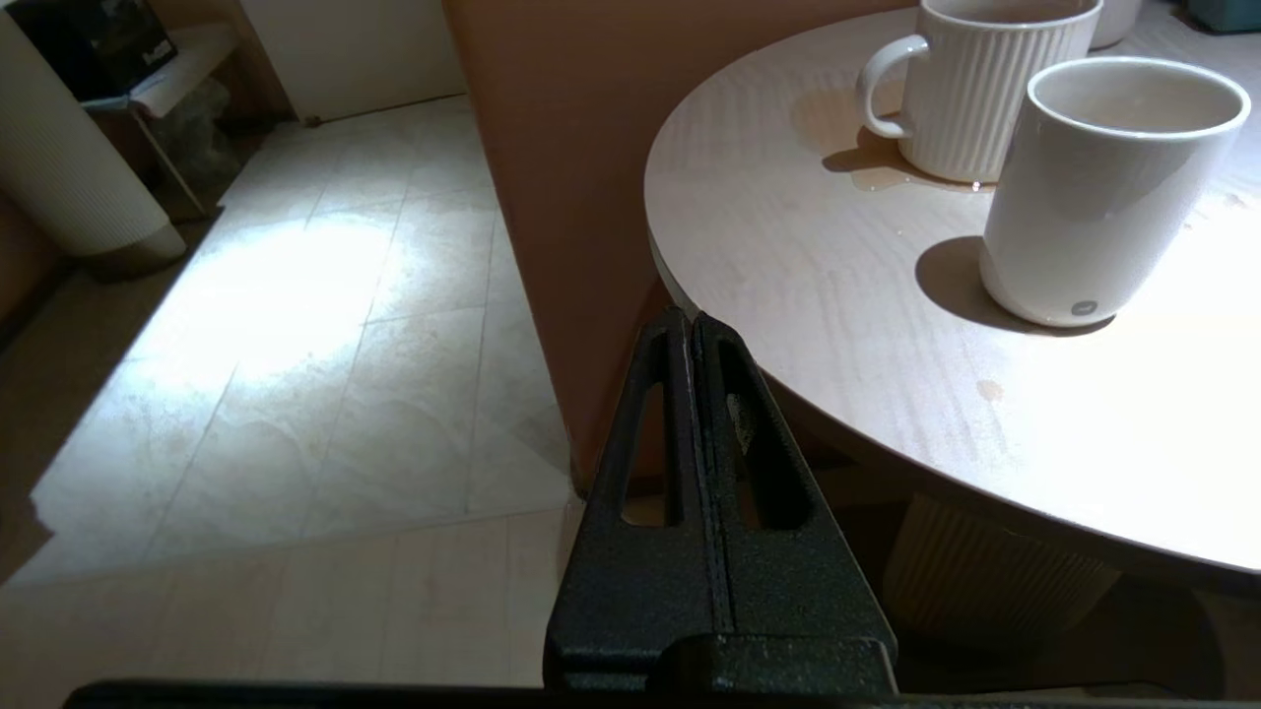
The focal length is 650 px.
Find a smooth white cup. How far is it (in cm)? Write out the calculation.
Position in the image: (1114, 170)
Endpoints: (1014, 135), (1179, 229)
Size in pixels = sqrt((1179 - 1014)**2 + (229 - 135)**2) = 190 px
Actual size ~ 8.0 cm
Distance = focal length * actual size / size in pixels = 650 * 8.0 / 190 = 27.4 cm
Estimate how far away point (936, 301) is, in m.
0.34
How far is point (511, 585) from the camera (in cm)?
108.9
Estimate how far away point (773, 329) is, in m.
0.35
